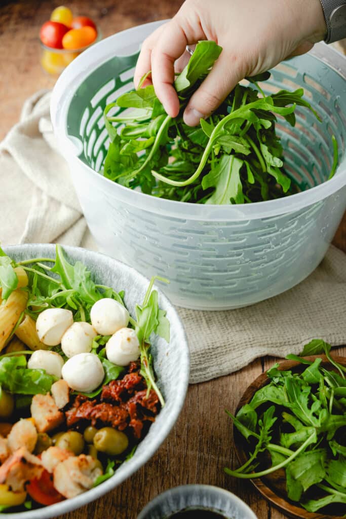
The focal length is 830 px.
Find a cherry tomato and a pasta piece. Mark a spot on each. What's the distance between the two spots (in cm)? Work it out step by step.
Cherry tomato: pixel (44, 490), depth ≈ 45.6 cm
Pasta piece: pixel (29, 334), depth ≈ 53.0 cm
Gap in the image plane ≈ 8.1 cm
Depth gap = 53.0 - 45.6 = 7.4 cm
Total distance = √(gap in the image plane² + depth gap²) = √(8.1² + 7.4²) = 11.0 cm
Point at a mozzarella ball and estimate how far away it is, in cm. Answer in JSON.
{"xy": [83, 372], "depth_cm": 49.7}
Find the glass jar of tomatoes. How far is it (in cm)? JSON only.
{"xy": [65, 39], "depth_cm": 94.2}
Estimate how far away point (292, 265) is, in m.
0.623
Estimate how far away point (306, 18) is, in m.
0.574
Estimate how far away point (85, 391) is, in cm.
50.3
